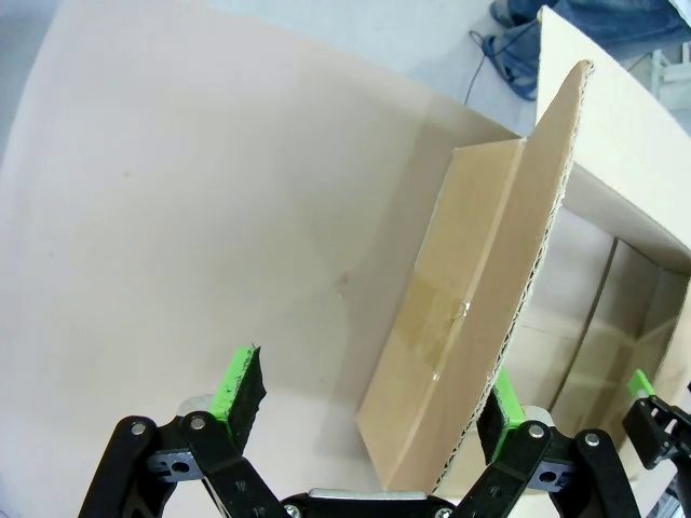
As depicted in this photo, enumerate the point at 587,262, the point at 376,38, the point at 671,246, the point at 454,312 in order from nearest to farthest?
1. the point at 454,312
2. the point at 671,246
3. the point at 587,262
4. the point at 376,38

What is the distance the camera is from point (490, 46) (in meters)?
1.126

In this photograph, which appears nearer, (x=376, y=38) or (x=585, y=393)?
(x=585, y=393)

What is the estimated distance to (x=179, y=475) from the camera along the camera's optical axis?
0.089 m

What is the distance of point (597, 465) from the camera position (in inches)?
2.97

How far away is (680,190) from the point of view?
0.255 meters

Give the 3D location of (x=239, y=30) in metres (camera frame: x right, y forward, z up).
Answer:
(-0.084, 0.260, 0.182)

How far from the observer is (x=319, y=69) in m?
0.279

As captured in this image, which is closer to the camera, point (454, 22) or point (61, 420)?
point (61, 420)

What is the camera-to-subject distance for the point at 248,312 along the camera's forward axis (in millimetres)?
305

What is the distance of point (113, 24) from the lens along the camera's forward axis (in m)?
0.236

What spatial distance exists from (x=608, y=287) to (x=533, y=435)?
371 millimetres

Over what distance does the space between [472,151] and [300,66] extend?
0.147 m

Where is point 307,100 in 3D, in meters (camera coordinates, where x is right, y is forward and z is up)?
(-0.030, 0.282, 0.126)

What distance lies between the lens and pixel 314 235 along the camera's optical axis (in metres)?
0.304

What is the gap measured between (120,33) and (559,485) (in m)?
0.380

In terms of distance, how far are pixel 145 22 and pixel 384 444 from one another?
1.240 feet

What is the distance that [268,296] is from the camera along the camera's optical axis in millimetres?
306

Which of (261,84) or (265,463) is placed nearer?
(261,84)

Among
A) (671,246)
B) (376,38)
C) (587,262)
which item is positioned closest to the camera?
(671,246)

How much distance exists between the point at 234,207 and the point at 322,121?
3.70 inches

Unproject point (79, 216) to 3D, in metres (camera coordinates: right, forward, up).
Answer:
(-0.215, 0.263, 0.039)

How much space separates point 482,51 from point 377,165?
3.708 feet
